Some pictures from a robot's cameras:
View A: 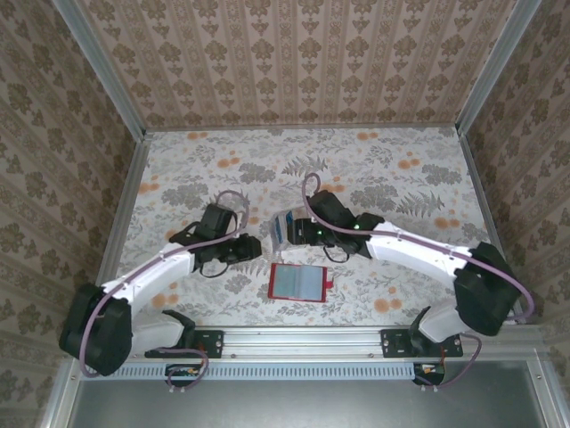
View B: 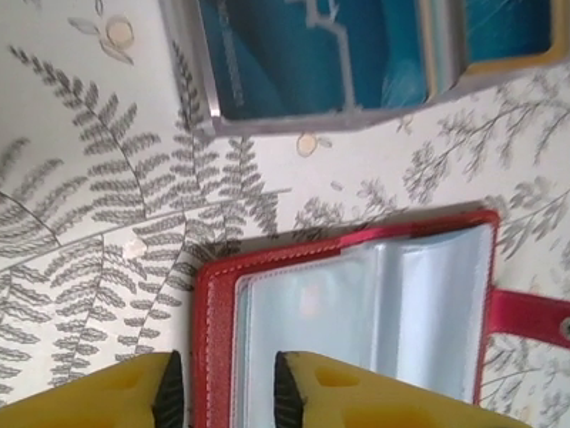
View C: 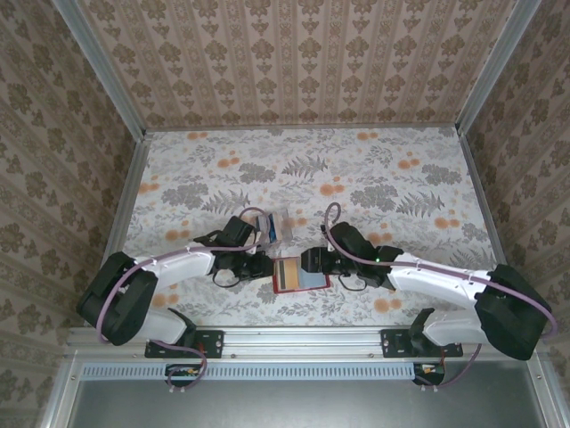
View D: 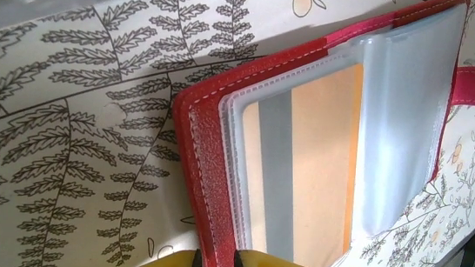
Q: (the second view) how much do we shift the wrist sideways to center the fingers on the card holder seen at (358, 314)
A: right by 4.6 cm
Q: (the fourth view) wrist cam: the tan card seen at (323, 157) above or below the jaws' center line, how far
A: up by 1.6 cm
